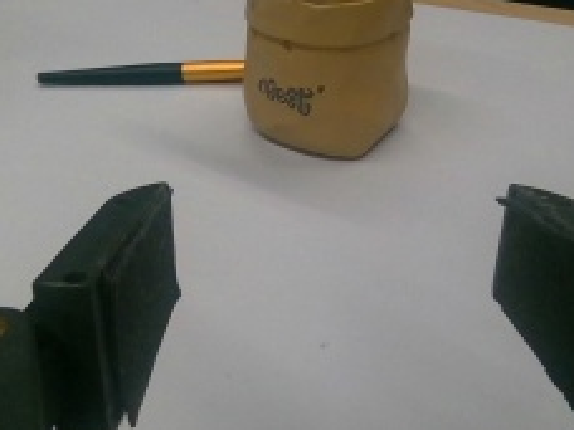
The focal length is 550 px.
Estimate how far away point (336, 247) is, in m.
0.22
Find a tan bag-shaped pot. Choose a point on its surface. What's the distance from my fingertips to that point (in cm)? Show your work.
Where the fingertips would meet: at (331, 232), depth ≈ 11.2 cm
Tan bag-shaped pot: at (328, 36), depth ≈ 23.1 cm
Ahead = object depth - fingertip depth = 23.1 - 11.2 = 11.9 cm
Right of the fingertips ≈ 0.8 cm
Down from the fingertips ≈ -7.6 cm
Total distance = sqrt(ahead^2 + right^2 + down^2) = sqrt(11.9^2 + 0.8^2 + (-7.6)^2) = 14.1 cm
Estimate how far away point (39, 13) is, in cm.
48.4
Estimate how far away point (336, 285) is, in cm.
20.4
